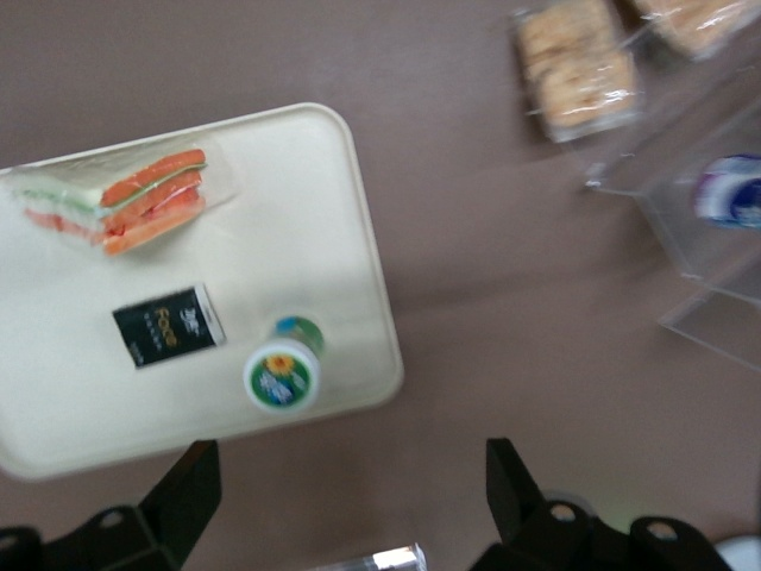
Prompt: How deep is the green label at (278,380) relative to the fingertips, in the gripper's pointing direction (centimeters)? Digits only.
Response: 17.5

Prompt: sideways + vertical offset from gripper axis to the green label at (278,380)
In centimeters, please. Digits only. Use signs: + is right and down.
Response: (-6.9, 3.8)

